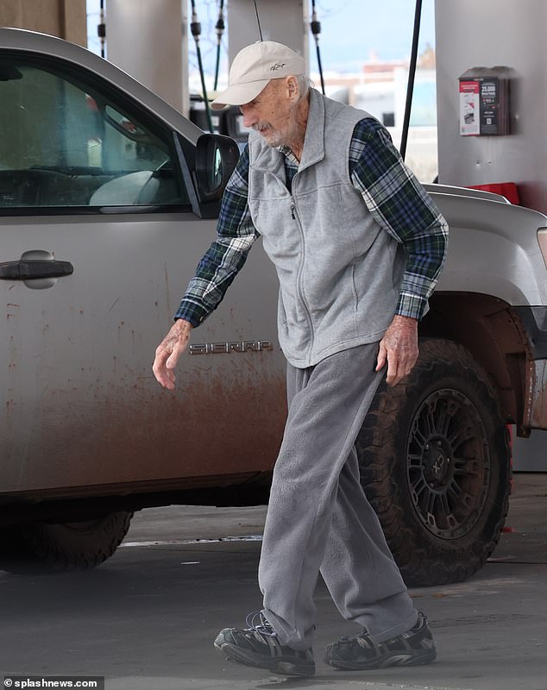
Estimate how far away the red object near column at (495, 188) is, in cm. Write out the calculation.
Edges: (469, 186), (519, 205)
Actual size ≈ 29.8 cm
Apparent size = √((519 - 469)² + (205 - 186)²) = 53 px
Focal length ≈ 2760 px
Depth = focal length · actual size / apparent size = 2760 · 29.8 / 53 = 1551.8 cm
